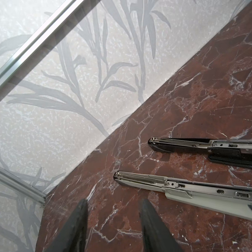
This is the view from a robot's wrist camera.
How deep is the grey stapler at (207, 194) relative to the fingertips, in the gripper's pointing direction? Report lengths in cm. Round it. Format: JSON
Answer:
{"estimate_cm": 8}
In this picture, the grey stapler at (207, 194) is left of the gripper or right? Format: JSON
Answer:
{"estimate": "right"}
